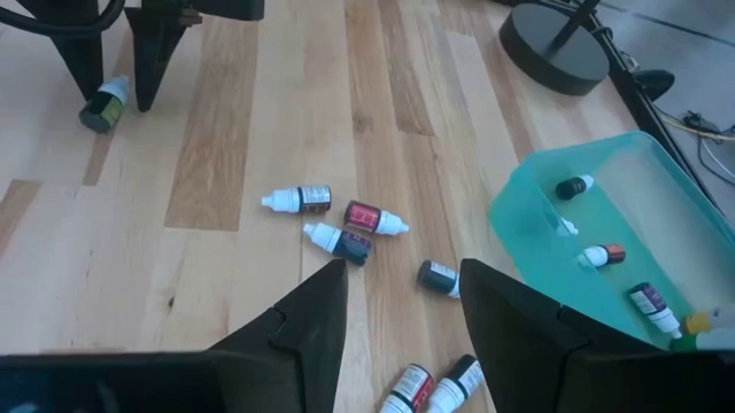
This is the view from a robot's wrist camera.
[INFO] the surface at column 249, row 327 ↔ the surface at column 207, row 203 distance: 8.3 in
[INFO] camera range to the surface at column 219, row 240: 9.7 in
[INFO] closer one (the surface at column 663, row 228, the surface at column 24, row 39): The surface at column 24, row 39
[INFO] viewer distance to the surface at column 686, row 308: 13.7 in
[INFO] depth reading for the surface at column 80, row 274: 8.3 in
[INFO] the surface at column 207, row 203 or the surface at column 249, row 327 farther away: The surface at column 207, row 203
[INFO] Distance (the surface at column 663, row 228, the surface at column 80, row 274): 19.4 in
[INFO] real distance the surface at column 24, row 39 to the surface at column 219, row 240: 8.7 in
